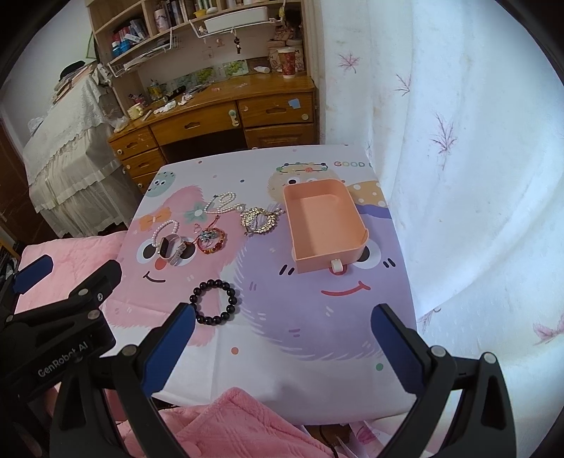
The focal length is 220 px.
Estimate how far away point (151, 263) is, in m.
0.419
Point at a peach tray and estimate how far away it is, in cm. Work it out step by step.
Pixel: (330, 234)
Endpoints: (291, 231), (362, 221)
Size in the image = √((362 − 291)² + (231 − 221)²) = 72 px
True size ≈ 13.8 cm
Distance = focal length × true size ÷ size in the image = 220 × 13.8 ÷ 72 = 42.2 cm
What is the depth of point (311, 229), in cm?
41.8
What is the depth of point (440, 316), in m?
0.225
